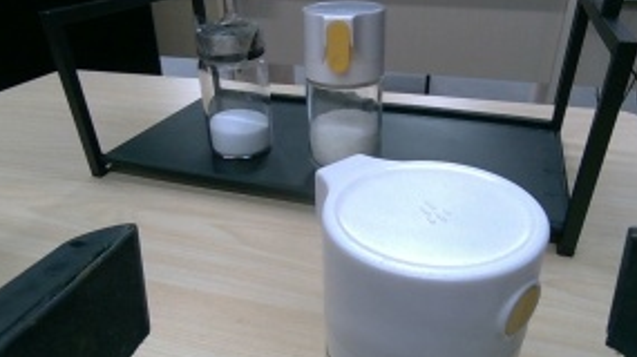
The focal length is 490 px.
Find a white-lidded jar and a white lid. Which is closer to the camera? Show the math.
White-lidded jar: at (434, 228), depth: about 12.4 cm
White lid: at (345, 23), depth: about 31.3 cm
Comparison: 12.4 < 31.3
Closer: white-lidded jar
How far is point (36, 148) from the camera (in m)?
0.489
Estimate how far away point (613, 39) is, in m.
0.262
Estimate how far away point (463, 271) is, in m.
0.107
